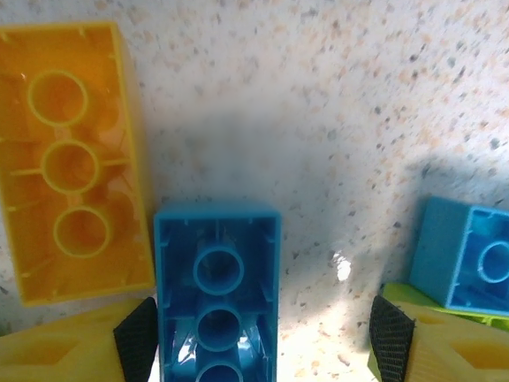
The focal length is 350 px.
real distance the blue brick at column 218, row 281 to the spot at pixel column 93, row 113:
5.4 cm
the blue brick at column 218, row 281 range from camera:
9.4 cm
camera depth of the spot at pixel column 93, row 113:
8.6 cm
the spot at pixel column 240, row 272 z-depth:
9.0 cm
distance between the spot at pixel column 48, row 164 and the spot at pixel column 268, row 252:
5.8 cm
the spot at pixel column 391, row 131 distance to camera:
11.5 cm
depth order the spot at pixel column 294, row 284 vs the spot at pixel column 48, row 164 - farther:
the spot at pixel column 294, row 284
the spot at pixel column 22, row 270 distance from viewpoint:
8.3 cm
